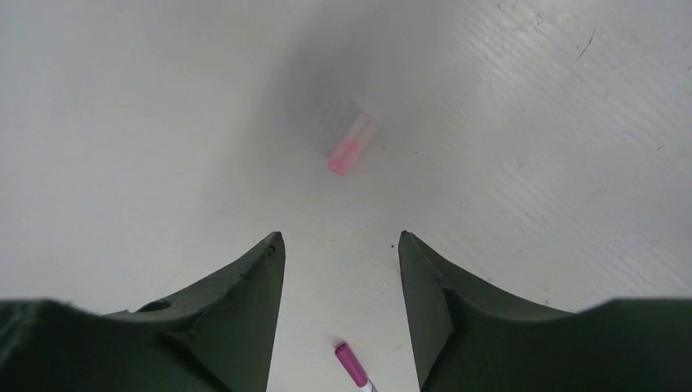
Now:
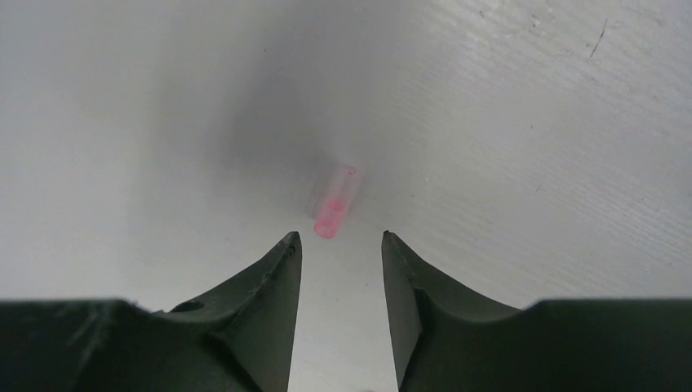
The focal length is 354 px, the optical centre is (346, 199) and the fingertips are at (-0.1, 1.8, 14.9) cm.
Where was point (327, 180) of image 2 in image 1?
[348, 124]
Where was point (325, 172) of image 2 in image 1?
[347, 117]
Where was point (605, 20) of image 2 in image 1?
[593, 30]
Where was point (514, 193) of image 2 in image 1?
[500, 165]
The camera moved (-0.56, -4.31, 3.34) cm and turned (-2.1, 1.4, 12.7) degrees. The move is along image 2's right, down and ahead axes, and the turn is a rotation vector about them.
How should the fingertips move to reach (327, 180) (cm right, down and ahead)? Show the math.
Same point in image 1: (348, 124)
Lens distortion: small
With the camera's turn undone = (348, 124) rotated by (2.1, -1.4, -12.7) degrees = (321, 113)
Parallax in y = 113 - 180 = -67 px
Pixels from centre = 113 - 199 = -86 px
Depth = (focal length * move down - pixels from centre * move ahead) / parallax = (354 * (-4.31) - (-86) * 3.34) / (-67) = (-1525.74 - (-287.24)) / (-67) = -1238.5 / (-67) = 18.5 cm
Right of the camera = (x - centre x) * depth / focal length = (327 - 346) * 18.5 / 354 = -1.0 cm
Down from the camera = (y - centre y) * depth / focal length = (180 - 199) * 18.5 / 354 = -1.0 cm
From the fingertips = (right, down, depth) - fingertips = (-1.0, -1.0, 18.5) - (-0.1, 1.8, 14.9) = (-0.9, -2.8, 3.6) cm
Between the fingers? no
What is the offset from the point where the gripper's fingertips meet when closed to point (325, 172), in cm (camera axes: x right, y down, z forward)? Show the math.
Same point in image 1: (347, 117)
Lens distortion: small
With the camera's turn undone = (347, 117) rotated by (2.1, -1.4, -12.7) degrees = (319, 106)
Parallax in y = 106 - 172 = -66 px
Pixels from centre = 106 - 199 = -93 px
Depth = (focal length * move down - pixels from centre * move ahead) / parallax = (354 * (-4.31) - (-93) * 3.34) / (-66) = (-1525.74 - (-310.62)) / (-66) = -1215.12 / (-66) = 18.4 cm
Right of the camera = (x - centre x) * depth / focal length = (325 - 346) * 18.4 / 354 = -1.1 cm
Down from the camera = (y - centre y) * depth / focal length = (172 - 199) * 18.4 / 354 = -1.4 cm
From the fingertips = (right, down, depth) - fingertips = (-1.1, -1.4, 18.4) - (-0.1, 1.8, 14.9) = (-1.0, -3.2, 3.5) cm
Between the fingers? no
